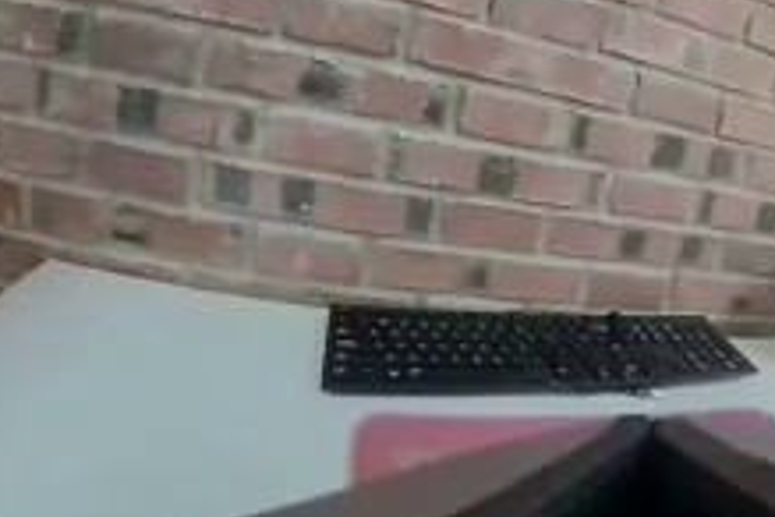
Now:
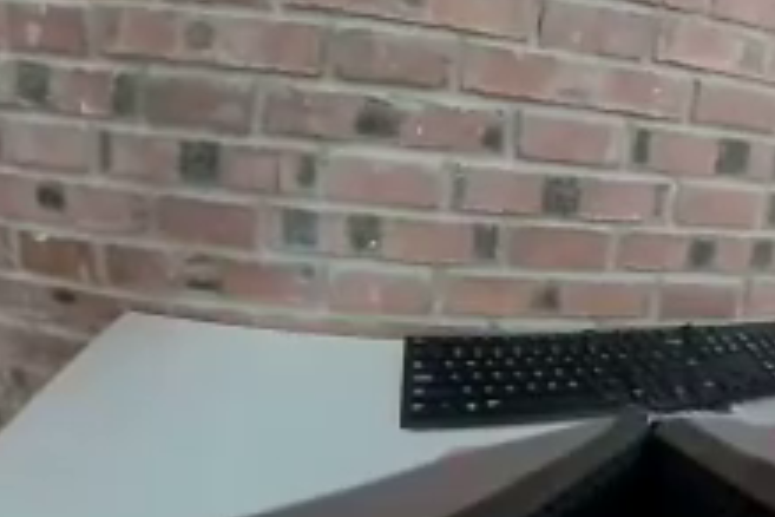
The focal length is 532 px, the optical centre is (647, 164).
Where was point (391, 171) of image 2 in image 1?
[330, 136]
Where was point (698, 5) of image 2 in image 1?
[647, 1]
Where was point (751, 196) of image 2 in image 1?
[684, 192]
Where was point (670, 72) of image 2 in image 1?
[614, 63]
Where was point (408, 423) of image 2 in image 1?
[329, 386]
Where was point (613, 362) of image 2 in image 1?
[539, 343]
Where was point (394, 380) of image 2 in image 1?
[317, 346]
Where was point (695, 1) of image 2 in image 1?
out of view
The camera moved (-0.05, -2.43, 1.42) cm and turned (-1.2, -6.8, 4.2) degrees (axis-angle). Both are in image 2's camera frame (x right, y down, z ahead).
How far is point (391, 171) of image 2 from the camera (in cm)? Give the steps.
Match in image 1: (330, 136)
Lens distortion: too large to triangulate
Depth ≈ 49.0 cm
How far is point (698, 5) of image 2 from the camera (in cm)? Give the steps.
Match in image 1: (647, 1)
Lens distortion: small
Corrected for the turn = (647, 1) rotated by (1.2, 6.8, -4.2) degrees = (698, -14)
Parallax in y = -14 - 5 = -19 px
Pixels from centre = -14 - 164 = -178 px
Depth = (focal length × move down - pixels from centre × move ahead) / parallax = (532 × (-2.43) - (-178) × 1.42) / (-19) = (-1292.76 - (-252.76)) / (-19) = -1040 / (-19) = 54.7 cm
